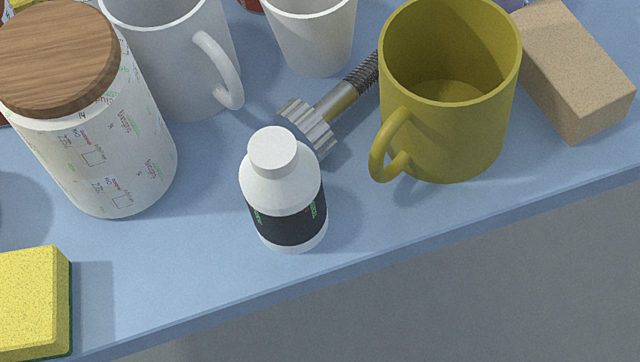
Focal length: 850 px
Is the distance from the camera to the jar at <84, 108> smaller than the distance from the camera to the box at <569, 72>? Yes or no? Yes.
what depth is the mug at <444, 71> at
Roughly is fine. Close to 0.63m.
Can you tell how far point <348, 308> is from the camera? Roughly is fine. 1.41m or so.
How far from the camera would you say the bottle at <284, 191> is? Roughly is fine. Roughly 0.52m.
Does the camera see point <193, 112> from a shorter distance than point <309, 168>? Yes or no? No.
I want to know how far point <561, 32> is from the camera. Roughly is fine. Estimated at 0.61m.
